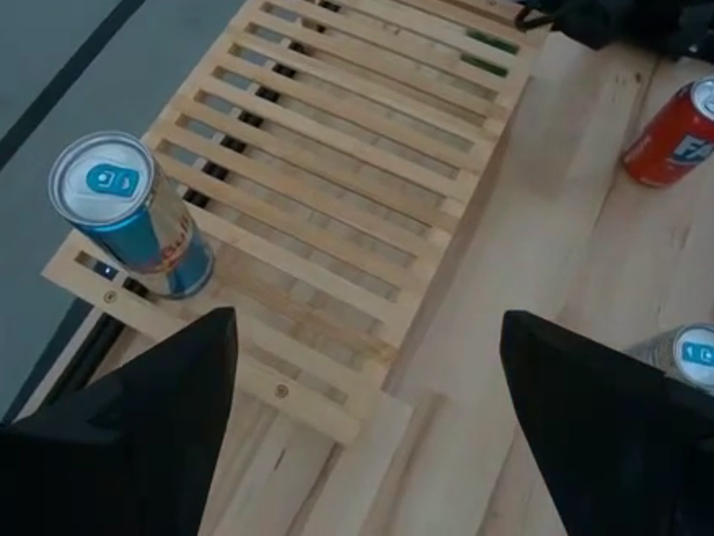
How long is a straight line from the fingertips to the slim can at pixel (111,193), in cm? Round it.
approximately 19 cm

